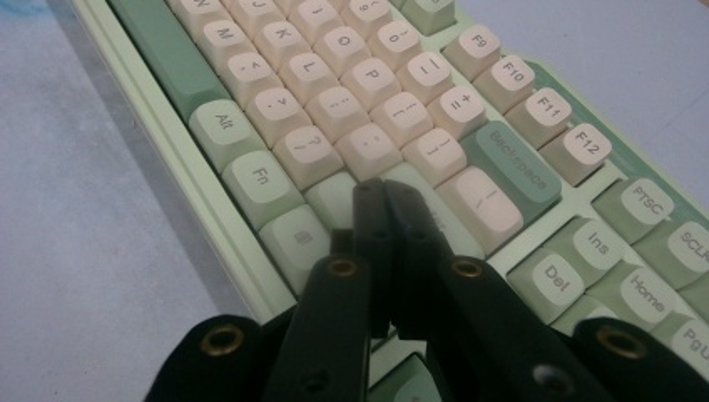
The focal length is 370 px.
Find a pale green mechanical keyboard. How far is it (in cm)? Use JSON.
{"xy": [298, 97], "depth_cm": 13.0}
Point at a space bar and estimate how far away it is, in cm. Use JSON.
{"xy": [191, 84], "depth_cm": 12.2}
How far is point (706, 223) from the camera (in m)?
0.132
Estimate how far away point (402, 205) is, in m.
0.086
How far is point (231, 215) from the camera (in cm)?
11.1
